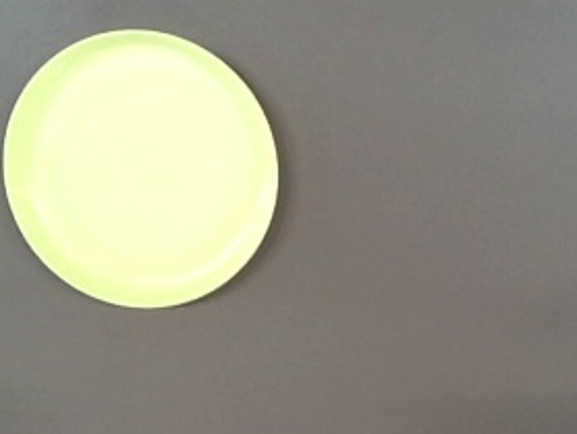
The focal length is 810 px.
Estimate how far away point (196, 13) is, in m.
0.532
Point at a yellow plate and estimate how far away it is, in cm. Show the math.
Location: (142, 156)
Opposite edges: (141, 32), (141, 306)
Apparent span = 306 − 32 = 274 px
Physical span ≈ 18.5 cm
Distance from the camera = focal length × physical span ÷ apparent span = 810 × 18.5 ÷ 274 = 54.7 cm
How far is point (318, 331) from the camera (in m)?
0.589
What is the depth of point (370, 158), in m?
0.557
